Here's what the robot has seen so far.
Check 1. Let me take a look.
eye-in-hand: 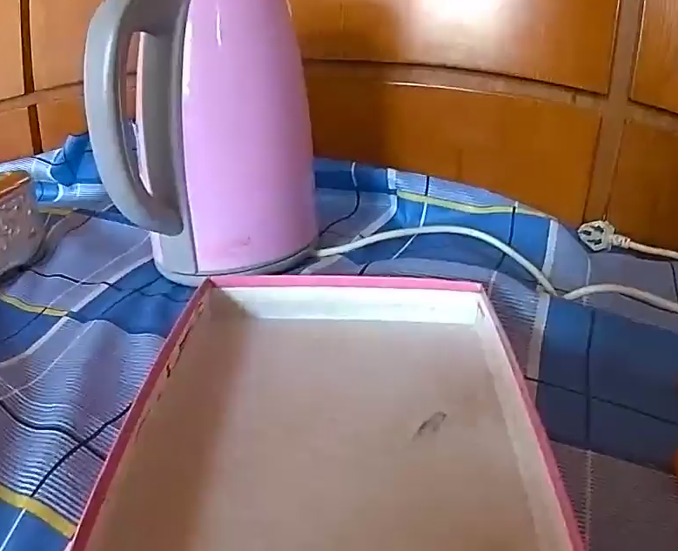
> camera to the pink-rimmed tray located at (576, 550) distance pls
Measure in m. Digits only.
0.163
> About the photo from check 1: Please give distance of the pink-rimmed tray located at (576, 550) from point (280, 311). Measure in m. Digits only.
0.247
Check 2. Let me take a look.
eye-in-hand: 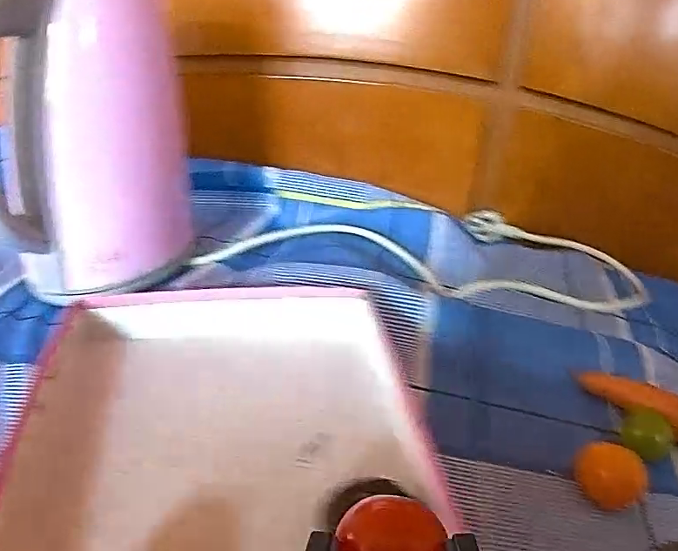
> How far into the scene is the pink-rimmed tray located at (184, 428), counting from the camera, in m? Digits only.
0.259
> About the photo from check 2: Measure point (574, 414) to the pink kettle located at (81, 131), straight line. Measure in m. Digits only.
0.367
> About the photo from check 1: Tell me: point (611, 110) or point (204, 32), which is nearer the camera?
point (204, 32)
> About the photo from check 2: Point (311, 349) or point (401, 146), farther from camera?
point (401, 146)
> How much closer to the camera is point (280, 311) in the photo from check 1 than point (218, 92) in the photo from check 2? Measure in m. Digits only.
0.166
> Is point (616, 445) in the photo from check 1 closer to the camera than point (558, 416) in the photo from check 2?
yes
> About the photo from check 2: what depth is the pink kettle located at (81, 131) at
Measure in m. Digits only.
0.317
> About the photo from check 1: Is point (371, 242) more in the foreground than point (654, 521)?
no
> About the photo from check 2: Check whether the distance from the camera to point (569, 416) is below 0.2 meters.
no
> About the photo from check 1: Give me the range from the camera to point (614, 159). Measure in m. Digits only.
0.490
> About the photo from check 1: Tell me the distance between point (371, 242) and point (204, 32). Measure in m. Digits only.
0.232
